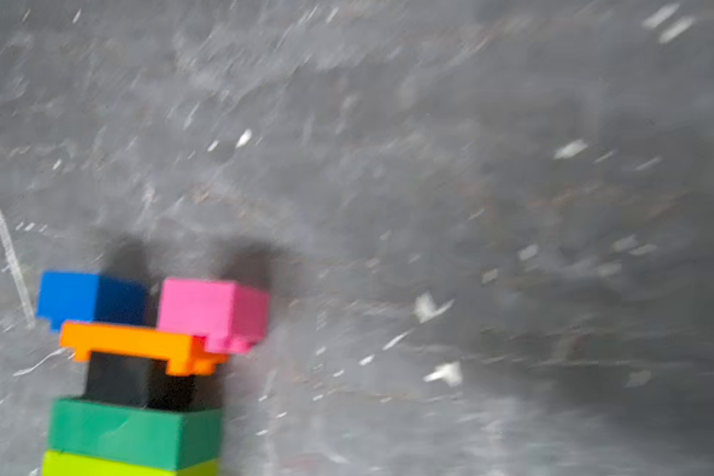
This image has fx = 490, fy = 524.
> Suppose a sheet of paper hides the photo's left half. Would most of the pink square brick located at (219, 310) be hidden?
Yes.
> Suppose a caption reads 'the blue brick located at (77, 295) appears on the right side of the pink square brick located at (219, 310)'. Is the caption correct?
No.
